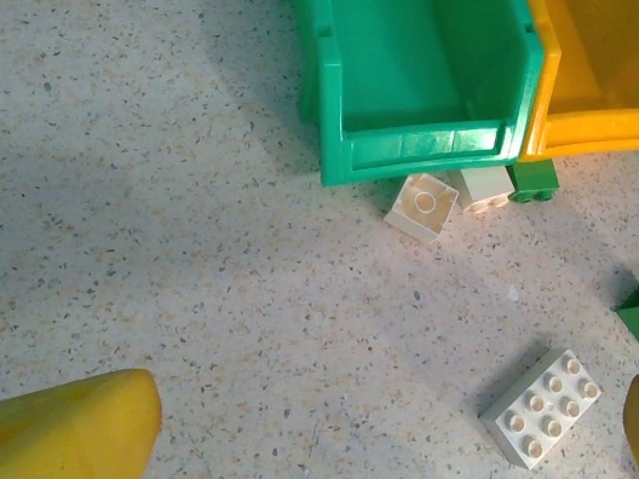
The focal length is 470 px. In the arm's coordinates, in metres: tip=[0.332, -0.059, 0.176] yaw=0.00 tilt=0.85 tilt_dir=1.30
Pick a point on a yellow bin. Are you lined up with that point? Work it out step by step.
Yellow bin: pixel (623, 44)
Going straight down, the gripper lands at: (299, 391)
Gap right in the picture ≈ 0.207 m
Gap up in the picture ≈ 0.232 m
Picture right, in the arm's axes = (cos(yaw), sin(yaw)) = (cos(0.00), sin(0.00)) = (1.000, 0.000)
Picture up, in the arm's axes = (-sin(yaw), cos(yaw)) = (0.000, 1.000)
Move = gap right × picture right + gap up × picture up = 0.207 × (1.000, 0.000) + 0.232 × (0.000, 1.000) = (0.207, 0.232) m
New position = tip + move = (0.332, -0.059) + (0.207, 0.232) = (0.539, 0.173) m
Distance to move = √(0.207² + 0.232²) = 0.311 m
Lined up (within 0.02 m)? 0.311 ≥ 0.02, so no
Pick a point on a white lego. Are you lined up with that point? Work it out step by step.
White lego: pixel (535, 413)
Going straight down, the gripper lands at: (299, 391)
Gap right in the picture ≈ 0.124 m
Gap up in the picture ≈ -0.010 m
Picture right, in the arm's axes = (cos(yaw), sin(yaw)) = (cos(0.00), sin(0.00)) = (1.000, 0.000)
Picture up, in the arm's axes = (-sin(yaw), cos(yaw)) = (0.000, 1.000)
Move = gap right × picture right + gap up × picture up = 0.124 × (1.000, 0.000) + (-0.010) × (0.000, 1.000) = (0.124, -0.010) m
New position = tip + move = (0.332, -0.059) + (0.124, -0.010) = (0.456, -0.069) m
Distance to move = √(0.124² + (-0.010)²) = 0.124 m
Lined up (within 0.02 m)? 0.124 ≥ 0.02, so no
